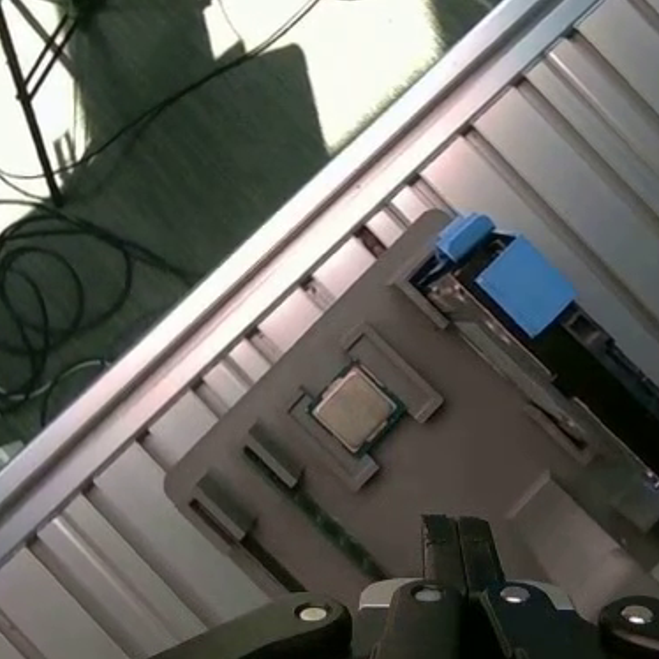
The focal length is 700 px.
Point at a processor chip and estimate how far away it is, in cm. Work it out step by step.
Location: (355, 407)
Edges: (330, 386), (380, 433)
Apparent size = √((380 - 330)² + (433 - 386)²) = 69 px
Real size ≈ 3.5 cm
Depth = focal length · real size / apparent size = 700 · 3.5 / 69 = 35.5 cm
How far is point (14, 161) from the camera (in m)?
1.205
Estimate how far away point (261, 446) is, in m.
0.342
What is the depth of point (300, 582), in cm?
36.0
